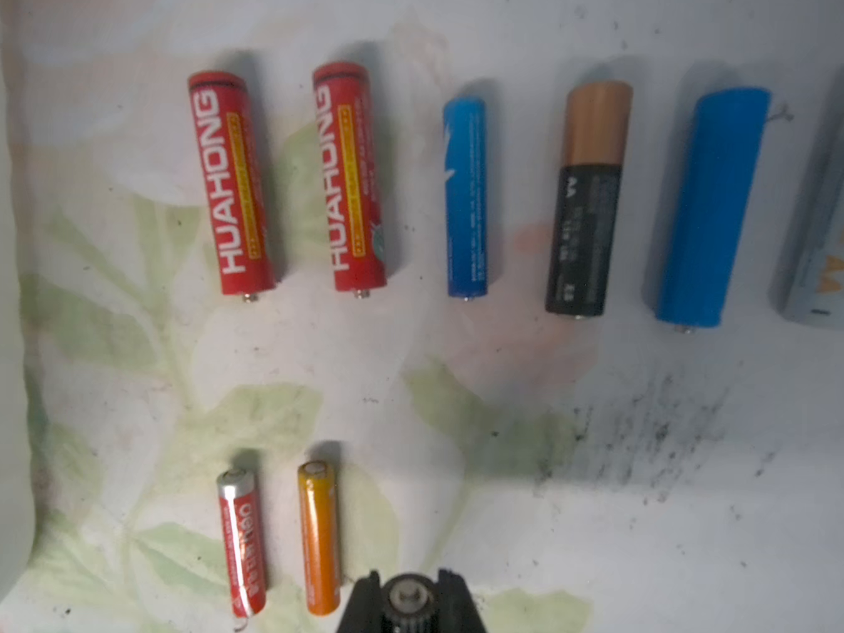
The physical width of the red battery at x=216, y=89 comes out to 0.013 metres.
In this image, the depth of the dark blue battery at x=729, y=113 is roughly 0.092 metres.
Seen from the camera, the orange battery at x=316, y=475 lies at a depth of 0.118 metres.
